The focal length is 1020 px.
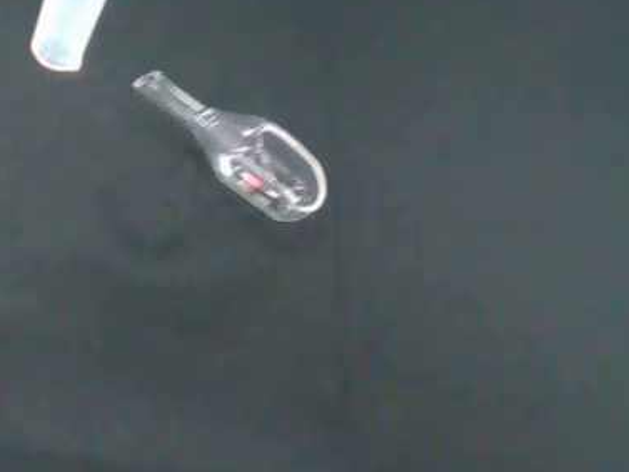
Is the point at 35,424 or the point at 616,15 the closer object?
the point at 35,424

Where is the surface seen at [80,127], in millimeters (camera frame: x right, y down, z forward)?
(-108, -50, 469)

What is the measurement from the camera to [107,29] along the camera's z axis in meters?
0.51

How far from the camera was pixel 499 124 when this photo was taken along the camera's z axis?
61.7 cm

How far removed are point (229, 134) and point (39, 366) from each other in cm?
15.6

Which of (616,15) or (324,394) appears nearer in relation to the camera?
(324,394)

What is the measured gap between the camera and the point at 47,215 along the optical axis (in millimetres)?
436

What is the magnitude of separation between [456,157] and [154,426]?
25.6cm

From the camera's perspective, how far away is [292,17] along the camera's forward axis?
1.899ft

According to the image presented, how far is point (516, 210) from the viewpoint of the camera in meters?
0.58

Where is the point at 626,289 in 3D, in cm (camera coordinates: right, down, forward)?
(17.5, 3.1, 59.2)

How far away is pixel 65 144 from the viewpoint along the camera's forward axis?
18.12 inches

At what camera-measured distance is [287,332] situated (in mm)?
464

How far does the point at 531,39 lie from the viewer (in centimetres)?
67.7

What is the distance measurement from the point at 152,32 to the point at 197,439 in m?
0.22

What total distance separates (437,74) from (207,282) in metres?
0.23

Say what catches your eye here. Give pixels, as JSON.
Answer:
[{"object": "small clear glass stopper", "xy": [241, 160]}]

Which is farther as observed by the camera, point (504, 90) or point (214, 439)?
point (504, 90)
